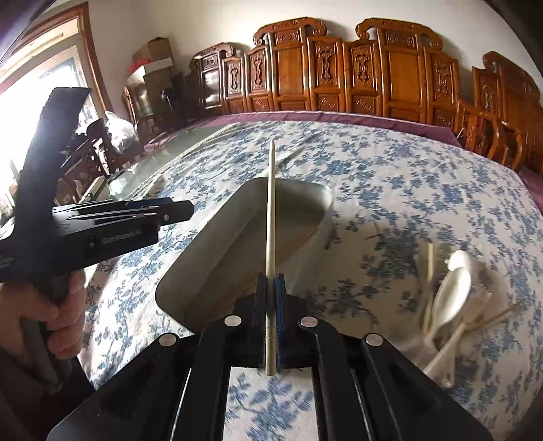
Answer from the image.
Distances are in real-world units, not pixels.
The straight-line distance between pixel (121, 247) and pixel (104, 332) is 22.8 centimeters.
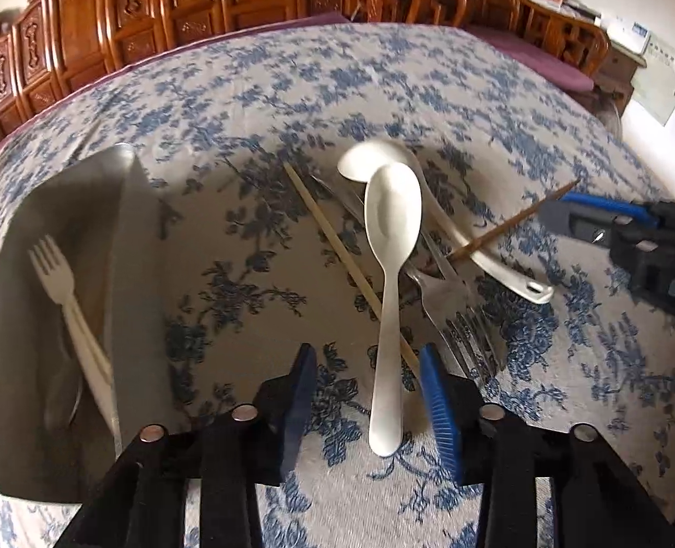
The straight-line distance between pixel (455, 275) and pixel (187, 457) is 15.8 centimeters.
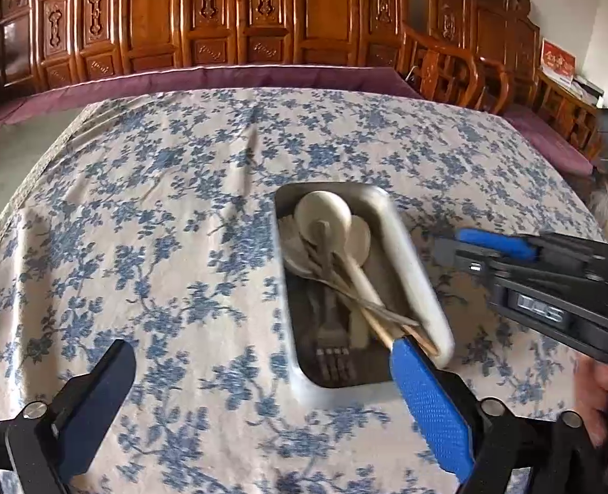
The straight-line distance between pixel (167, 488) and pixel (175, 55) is 137.0 centimeters.
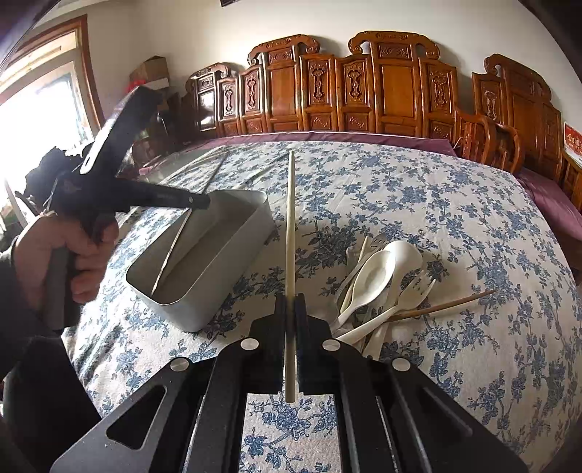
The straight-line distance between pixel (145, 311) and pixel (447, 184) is 57.8 centimeters.
